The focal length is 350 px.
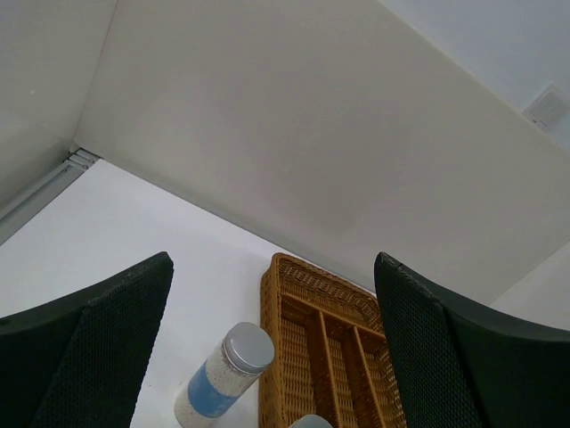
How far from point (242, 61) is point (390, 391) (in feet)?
2.235

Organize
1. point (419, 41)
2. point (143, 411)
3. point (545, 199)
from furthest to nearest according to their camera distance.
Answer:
1. point (545, 199)
2. point (419, 41)
3. point (143, 411)

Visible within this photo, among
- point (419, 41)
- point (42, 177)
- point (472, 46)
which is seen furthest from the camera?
point (472, 46)

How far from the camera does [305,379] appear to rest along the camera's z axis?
1.881 ft

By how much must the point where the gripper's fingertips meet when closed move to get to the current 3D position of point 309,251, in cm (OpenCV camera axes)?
(7.1, 7.2, 77.8)

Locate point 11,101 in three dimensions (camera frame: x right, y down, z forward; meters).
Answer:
(-0.360, -0.153, 0.455)

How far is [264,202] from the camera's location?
2.765 feet

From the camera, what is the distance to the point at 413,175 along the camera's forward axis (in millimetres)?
808

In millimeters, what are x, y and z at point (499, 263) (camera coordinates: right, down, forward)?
(596, 128, 966)

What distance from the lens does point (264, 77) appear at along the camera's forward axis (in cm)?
68.2

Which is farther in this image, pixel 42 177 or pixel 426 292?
pixel 42 177

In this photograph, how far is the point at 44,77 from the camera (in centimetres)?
50.6

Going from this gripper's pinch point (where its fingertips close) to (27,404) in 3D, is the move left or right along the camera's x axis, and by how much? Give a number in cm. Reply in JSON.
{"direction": "left", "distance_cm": 4.5}

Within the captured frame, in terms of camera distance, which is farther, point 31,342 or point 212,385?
point 212,385

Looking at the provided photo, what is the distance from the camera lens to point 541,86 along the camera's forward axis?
2.490ft

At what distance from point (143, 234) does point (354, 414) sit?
47.6 centimetres

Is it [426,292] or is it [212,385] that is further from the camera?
[212,385]

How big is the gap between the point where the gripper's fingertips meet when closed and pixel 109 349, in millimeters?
71

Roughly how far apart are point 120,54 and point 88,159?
216 mm

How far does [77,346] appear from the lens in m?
0.082

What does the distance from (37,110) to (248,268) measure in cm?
45.2

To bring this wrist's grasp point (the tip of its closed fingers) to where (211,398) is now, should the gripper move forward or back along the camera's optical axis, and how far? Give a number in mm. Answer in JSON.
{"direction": "forward", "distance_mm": 237}

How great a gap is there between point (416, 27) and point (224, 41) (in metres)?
0.377

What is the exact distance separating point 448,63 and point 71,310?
77.1 cm

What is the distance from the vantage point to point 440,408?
84 millimetres

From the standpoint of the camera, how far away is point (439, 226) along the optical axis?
2.928 feet

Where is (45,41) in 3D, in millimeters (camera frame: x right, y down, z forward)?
(-319, -234, 461)
